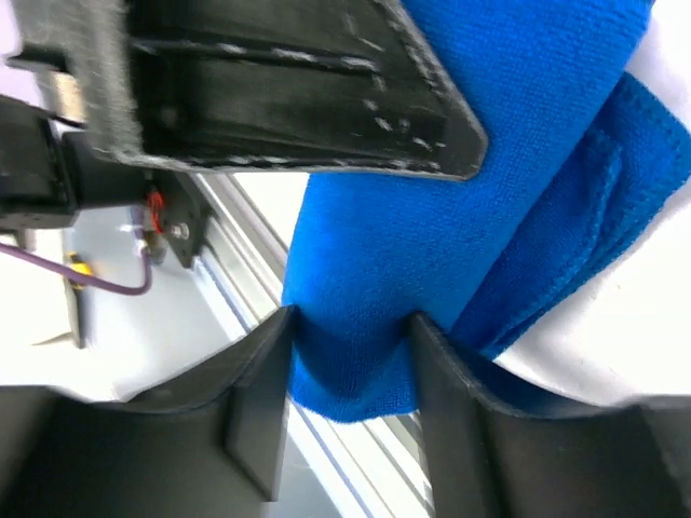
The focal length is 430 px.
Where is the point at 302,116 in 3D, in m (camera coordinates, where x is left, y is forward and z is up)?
(0.012, 0.098, 0.035)

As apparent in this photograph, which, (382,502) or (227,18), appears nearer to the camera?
(227,18)

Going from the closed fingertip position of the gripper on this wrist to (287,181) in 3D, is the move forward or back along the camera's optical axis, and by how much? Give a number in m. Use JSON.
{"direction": "forward", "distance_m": 0.101}

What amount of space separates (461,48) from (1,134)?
12.15 inches

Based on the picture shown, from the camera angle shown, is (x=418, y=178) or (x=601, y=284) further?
(x=601, y=284)

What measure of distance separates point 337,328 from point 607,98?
0.104m

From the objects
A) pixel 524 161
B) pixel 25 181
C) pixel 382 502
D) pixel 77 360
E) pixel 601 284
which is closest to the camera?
pixel 524 161

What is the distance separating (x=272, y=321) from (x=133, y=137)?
0.062 metres

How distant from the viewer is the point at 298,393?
150 mm

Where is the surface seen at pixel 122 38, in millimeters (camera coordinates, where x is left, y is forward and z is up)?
(42, 77, 42)

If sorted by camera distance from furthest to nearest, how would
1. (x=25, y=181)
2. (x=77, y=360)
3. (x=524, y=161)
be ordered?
(x=77, y=360) > (x=25, y=181) > (x=524, y=161)

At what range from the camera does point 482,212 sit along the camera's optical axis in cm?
12.1

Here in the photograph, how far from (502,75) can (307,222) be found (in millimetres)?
66

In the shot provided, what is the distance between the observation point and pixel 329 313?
13.3 cm

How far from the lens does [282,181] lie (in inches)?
10.05

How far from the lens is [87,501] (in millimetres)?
41

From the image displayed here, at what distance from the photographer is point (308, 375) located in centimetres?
14.6

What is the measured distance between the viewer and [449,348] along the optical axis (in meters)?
0.102

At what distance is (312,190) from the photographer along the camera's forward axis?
0.127m

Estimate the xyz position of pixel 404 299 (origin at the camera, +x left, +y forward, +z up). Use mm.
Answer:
(-15, 131, -10)

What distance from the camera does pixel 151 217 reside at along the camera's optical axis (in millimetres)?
392

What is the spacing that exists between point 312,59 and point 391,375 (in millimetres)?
102

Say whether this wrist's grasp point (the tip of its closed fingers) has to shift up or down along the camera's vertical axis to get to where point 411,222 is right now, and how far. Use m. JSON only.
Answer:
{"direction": "up", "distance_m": 0.030}

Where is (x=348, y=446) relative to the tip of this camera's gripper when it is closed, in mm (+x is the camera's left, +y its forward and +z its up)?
(2, 106, -91)

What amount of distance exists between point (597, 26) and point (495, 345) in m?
0.103

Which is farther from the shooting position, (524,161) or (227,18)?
(524,161)

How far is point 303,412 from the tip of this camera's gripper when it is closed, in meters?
0.159
